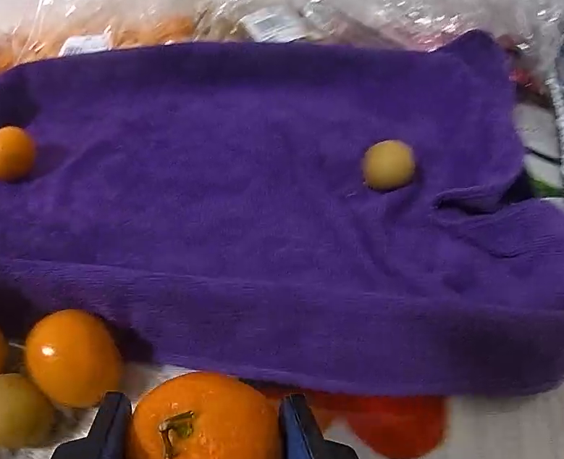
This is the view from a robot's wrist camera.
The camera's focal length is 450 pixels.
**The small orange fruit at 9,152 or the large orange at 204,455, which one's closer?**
In the depth comparison of the large orange at 204,455 and the small orange fruit at 9,152, the closer one is the large orange.

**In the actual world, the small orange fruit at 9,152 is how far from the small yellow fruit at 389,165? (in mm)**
A straight line from the small orange fruit at 9,152 to the small yellow fruit at 389,165 would be 202 mm long.

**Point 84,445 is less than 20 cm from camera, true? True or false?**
true

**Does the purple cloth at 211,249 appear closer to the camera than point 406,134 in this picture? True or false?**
true

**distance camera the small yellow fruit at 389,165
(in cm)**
From the viewpoint of this photo, the small yellow fruit at 389,165 is 20.2 cm away.

